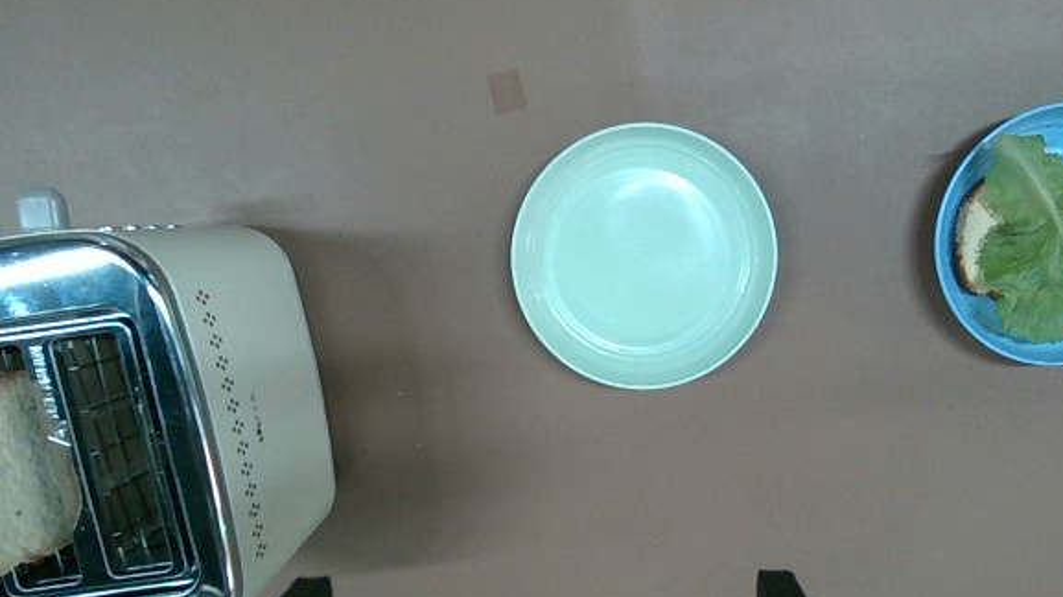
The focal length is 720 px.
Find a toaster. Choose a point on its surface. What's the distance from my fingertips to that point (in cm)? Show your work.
Where the fingertips would meet: pixel (550, 589), depth ≈ 16.4 cm
Toaster: pixel (258, 404), depth ≈ 45.0 cm
Forward = object depth - fingertip depth = 45.0 - 16.4 = 28.6 cm
Right of the fingertips ≈ -20.3 cm
Down from the fingertips ≈ -0.8 cm
Straight-line distance = √(forward² + right² + down²) = √(28.6² + (-20.3)² + (-0.8)²) = 35.1 cm
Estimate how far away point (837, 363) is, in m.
0.571
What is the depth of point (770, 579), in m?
0.143
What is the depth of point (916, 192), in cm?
55.2
